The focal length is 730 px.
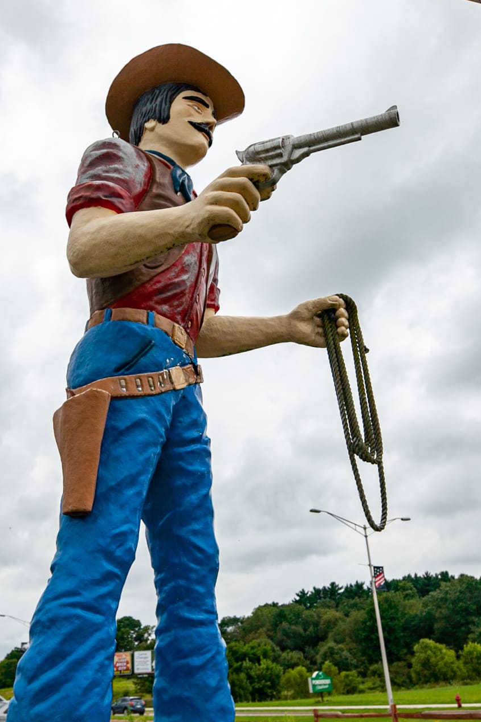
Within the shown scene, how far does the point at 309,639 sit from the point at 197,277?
58274 millimetres

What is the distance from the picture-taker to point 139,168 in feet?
8.44

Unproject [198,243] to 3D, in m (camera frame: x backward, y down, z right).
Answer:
(-2.49, -0.40, -0.15)

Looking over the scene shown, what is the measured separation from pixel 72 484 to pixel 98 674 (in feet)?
1.76

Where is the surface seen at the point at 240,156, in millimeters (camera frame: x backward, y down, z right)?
(-2496, -694, -6)

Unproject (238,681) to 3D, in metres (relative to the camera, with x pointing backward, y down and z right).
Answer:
(-31.82, 14.13, -0.13)

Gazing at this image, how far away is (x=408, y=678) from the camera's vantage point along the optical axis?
1850 inches

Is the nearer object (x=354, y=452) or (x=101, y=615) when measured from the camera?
(x=101, y=615)

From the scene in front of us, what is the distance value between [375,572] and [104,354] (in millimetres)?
19003

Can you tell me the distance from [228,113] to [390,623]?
189ft

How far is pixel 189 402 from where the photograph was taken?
258 cm

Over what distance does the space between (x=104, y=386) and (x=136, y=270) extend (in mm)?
453

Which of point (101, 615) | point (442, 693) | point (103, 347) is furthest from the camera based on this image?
point (442, 693)

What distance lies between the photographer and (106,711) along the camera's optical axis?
193cm

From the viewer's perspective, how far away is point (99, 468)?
7.12ft

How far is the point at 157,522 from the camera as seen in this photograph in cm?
251

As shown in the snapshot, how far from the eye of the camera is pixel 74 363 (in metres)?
2.41

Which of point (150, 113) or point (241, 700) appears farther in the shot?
point (241, 700)

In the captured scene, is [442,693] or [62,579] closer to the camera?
[62,579]

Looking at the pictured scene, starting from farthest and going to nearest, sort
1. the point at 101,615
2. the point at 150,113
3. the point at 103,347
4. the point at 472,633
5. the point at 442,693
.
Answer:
the point at 472,633, the point at 442,693, the point at 150,113, the point at 103,347, the point at 101,615

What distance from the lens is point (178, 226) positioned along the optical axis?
2.15m

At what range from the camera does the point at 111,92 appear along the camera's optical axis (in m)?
3.06

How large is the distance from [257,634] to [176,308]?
59.7 meters
